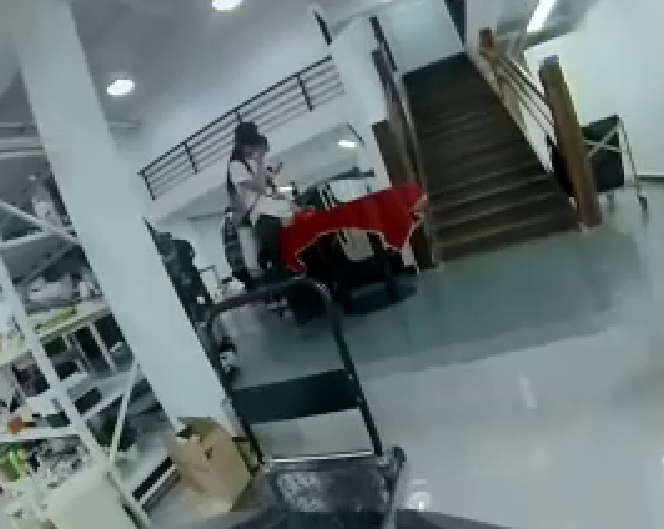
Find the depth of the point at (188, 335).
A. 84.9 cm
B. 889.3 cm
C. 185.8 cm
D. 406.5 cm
C. 185.8 cm
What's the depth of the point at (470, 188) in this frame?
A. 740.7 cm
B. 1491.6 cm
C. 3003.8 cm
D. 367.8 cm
D. 367.8 cm
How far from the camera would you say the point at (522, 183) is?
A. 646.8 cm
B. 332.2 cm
B. 332.2 cm
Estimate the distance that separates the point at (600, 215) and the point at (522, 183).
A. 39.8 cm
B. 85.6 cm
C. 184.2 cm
B. 85.6 cm
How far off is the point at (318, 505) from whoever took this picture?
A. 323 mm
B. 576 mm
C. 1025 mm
C. 1025 mm
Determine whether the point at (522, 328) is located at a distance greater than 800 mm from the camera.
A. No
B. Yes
B. Yes
